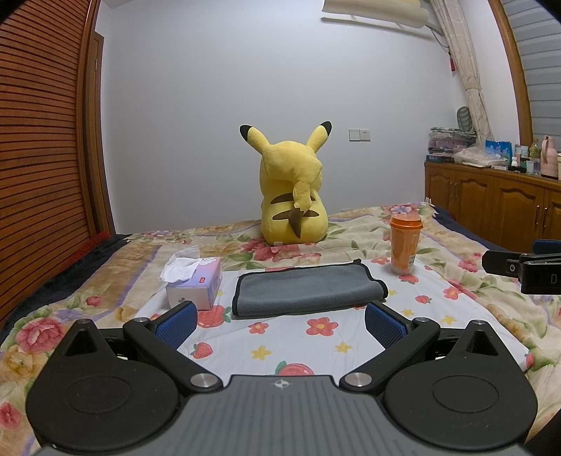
| lens-to-yellow plush toy @ 293,196 distance | 0.856 meters |
| viewer distance to the tissue box @ 195,284 | 0.478 meters |
| Distance (the wooden cabinet @ 498,207, the orange lidded cup @ 405,243) | 1.153 meters |
